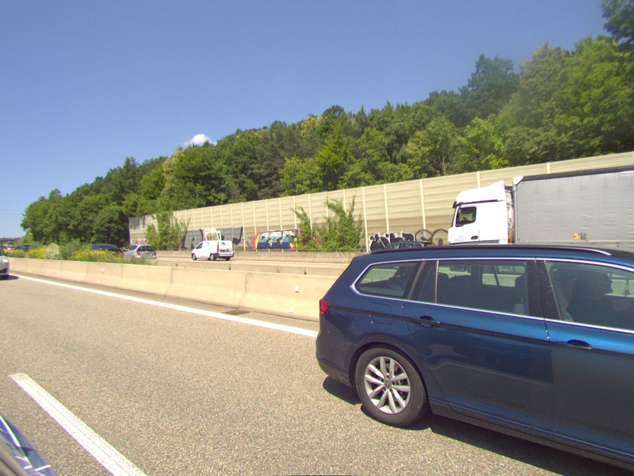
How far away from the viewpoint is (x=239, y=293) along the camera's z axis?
30.0ft

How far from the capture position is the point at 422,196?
27.8 m

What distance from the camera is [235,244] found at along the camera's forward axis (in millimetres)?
35874

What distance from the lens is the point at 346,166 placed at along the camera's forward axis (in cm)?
4627

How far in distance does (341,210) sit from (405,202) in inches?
233

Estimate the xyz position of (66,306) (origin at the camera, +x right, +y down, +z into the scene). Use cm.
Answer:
(-642, 169, 1027)

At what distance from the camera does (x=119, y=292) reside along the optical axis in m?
13.0

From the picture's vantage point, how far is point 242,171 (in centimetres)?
7386

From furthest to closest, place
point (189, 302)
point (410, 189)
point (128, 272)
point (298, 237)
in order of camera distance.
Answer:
point (298, 237) > point (410, 189) > point (128, 272) > point (189, 302)

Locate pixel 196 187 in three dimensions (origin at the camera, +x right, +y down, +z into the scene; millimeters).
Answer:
(-16573, -6772, 54897)

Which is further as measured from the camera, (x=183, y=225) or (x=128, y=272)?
(x=183, y=225)

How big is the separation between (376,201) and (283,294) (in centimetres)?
2317

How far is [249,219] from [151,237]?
23.9 metres

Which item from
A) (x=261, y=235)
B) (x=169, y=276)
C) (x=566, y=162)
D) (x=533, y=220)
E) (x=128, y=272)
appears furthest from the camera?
(x=261, y=235)

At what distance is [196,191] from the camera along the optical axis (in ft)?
179

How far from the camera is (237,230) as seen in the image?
141 ft

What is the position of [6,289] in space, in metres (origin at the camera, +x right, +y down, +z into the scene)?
(-11.41, 1.83, 14.76)

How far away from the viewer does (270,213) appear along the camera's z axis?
39009mm

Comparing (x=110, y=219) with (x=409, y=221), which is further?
(x=110, y=219)

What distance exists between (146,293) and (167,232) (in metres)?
43.9

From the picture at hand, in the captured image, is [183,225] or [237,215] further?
[183,225]

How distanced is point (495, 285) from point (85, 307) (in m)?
9.68

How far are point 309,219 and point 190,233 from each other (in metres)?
20.7
